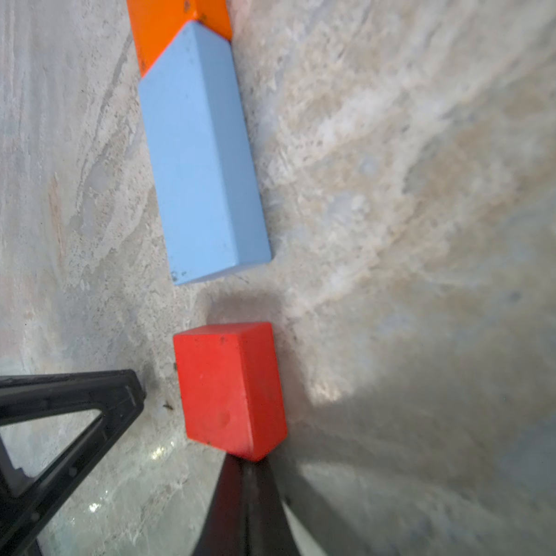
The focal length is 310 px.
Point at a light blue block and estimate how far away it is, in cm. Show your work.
Position in the image: (190, 101)
Edges: (176, 36), (223, 275)
Apparent size = sqrt((223 - 176)**2 + (275 - 36)**2) = 244 px
Actual size ~ 6.1 cm
Depth = focal length * actual size / apparent size = 310 * 6.1 / 244 = 7.8 cm
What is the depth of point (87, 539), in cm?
20.7
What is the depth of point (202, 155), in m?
0.081
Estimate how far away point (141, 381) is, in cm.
14.2
